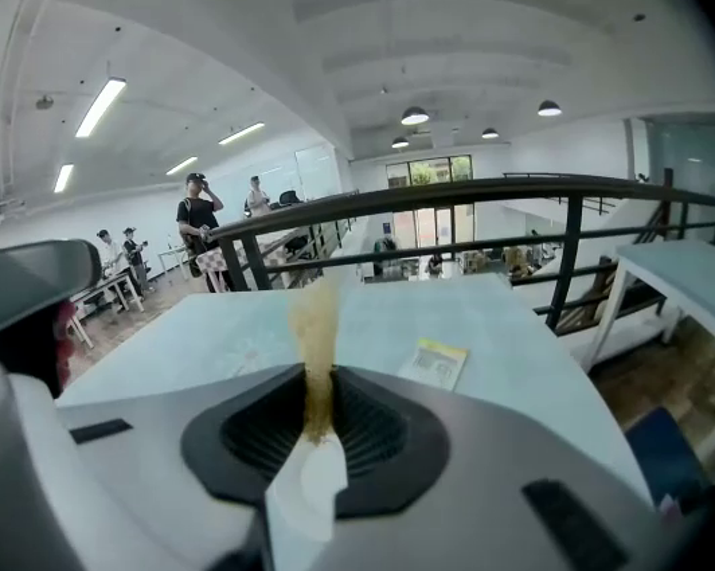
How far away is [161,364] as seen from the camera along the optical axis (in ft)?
1.158

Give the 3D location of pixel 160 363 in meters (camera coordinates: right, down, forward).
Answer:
(-0.485, 0.214, 0.357)

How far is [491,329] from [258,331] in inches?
20.43

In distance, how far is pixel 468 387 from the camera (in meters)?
0.276

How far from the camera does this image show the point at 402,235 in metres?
6.205

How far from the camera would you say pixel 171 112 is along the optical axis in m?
1.776

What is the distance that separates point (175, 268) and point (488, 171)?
883.0 centimetres

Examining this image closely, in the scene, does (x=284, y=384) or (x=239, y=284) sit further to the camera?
(x=239, y=284)

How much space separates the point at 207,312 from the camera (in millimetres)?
578

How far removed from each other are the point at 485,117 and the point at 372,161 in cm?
322.0

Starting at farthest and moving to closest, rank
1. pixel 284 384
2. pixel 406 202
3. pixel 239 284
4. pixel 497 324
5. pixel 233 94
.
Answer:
pixel 233 94, pixel 239 284, pixel 406 202, pixel 497 324, pixel 284 384

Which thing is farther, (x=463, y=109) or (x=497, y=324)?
(x=463, y=109)

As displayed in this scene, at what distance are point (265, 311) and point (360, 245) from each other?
336.9 cm

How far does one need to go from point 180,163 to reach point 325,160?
3695 mm

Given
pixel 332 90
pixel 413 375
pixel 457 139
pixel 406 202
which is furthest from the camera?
pixel 457 139

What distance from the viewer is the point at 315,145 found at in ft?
12.522

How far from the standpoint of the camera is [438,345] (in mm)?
356

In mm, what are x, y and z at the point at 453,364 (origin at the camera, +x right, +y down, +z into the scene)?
(158, 129, 315)

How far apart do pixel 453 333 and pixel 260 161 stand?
525.5 centimetres

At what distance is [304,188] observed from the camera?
420.5 centimetres

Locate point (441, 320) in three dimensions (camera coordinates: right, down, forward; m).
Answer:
(0.178, 0.074, 0.422)

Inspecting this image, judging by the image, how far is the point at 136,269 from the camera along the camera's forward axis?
2752 mm
